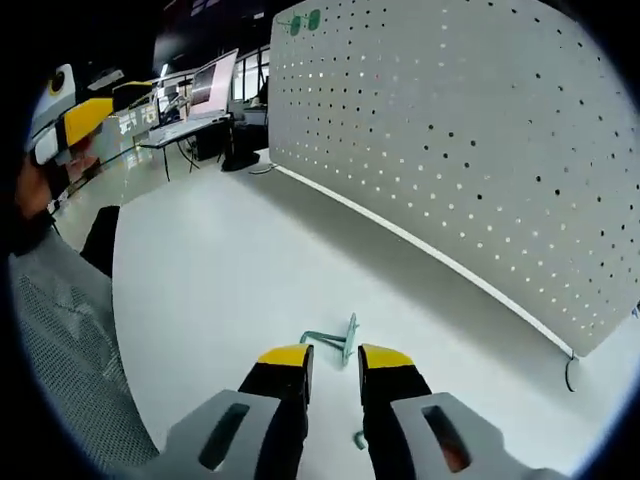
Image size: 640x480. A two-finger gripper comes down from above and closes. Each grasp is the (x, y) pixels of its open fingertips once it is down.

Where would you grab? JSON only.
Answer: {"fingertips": [[333, 334], [367, 341]]}

